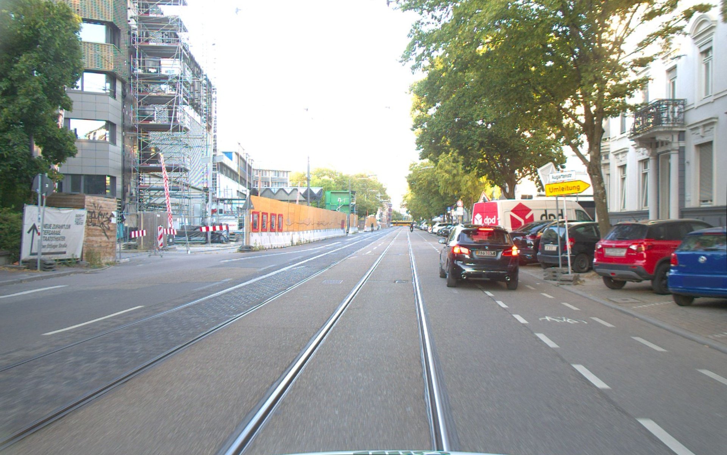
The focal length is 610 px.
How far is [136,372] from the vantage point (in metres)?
6.24

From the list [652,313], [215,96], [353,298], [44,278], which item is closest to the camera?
[652,313]

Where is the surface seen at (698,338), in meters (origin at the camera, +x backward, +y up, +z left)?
(-8.63, -1.54, -4.64)

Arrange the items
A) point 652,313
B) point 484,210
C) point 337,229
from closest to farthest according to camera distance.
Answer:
point 652,313, point 484,210, point 337,229

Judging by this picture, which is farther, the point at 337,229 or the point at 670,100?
the point at 337,229

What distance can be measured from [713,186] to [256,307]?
58.5 ft

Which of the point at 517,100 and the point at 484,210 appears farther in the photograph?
the point at 484,210

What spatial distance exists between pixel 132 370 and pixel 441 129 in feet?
85.0

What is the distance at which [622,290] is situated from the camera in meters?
14.2

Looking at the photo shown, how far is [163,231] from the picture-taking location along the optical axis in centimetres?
3315

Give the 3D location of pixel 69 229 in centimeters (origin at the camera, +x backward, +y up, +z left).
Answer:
(-2166, -21, 1063)

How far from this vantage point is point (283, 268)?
69.8 ft

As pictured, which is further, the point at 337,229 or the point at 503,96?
the point at 337,229

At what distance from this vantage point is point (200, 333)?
849 cm

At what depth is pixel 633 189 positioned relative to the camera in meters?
29.4

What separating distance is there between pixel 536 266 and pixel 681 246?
36.5 ft

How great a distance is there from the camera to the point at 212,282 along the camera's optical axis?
648 inches

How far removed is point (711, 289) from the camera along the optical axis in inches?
426

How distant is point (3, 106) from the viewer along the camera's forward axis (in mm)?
19863

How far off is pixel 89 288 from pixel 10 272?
209 inches

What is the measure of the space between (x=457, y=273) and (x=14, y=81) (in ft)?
50.3

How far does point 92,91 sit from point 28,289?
94.4ft

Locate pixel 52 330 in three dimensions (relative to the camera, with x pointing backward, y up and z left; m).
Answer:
(-8.95, -1.48, 4.64)
